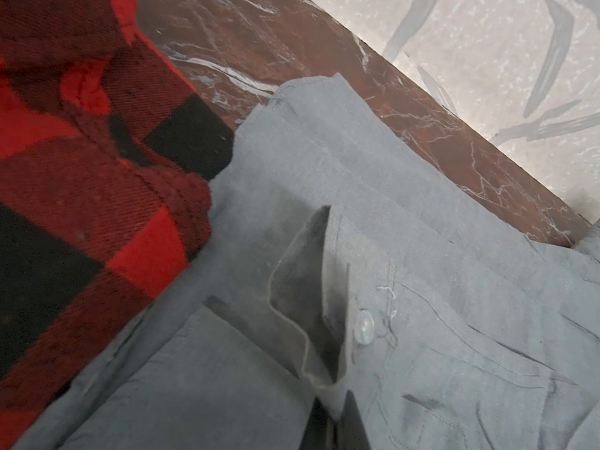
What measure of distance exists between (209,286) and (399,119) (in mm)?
273

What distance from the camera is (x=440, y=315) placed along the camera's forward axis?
0.189 meters

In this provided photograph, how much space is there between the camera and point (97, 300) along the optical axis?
93mm

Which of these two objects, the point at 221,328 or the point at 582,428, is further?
the point at 582,428

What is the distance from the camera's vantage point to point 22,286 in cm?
8.5

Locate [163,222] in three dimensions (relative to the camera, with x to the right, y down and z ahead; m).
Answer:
(-0.044, 0.000, 0.106)

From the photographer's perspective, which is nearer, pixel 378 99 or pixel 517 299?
pixel 517 299

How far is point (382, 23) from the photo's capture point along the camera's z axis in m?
0.392

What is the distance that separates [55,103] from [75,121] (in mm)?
11

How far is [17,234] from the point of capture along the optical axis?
0.289ft

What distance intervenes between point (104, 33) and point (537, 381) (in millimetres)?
310

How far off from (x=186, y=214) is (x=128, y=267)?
0.95 inches

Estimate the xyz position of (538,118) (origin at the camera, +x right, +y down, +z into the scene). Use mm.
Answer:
(344, -143, 398)

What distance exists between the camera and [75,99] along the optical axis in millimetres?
131

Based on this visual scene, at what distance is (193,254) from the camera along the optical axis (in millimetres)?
120

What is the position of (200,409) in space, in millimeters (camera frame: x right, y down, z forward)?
(-39, 69, 122)

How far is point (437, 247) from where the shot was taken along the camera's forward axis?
0.238 metres

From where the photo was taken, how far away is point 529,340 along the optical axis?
0.764 feet

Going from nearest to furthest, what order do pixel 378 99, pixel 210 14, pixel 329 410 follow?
1. pixel 329 410
2. pixel 210 14
3. pixel 378 99

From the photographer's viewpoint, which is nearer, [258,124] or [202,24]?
[258,124]

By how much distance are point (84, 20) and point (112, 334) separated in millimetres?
103

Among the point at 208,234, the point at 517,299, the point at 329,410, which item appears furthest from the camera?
the point at 517,299

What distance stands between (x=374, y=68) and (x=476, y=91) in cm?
16.5
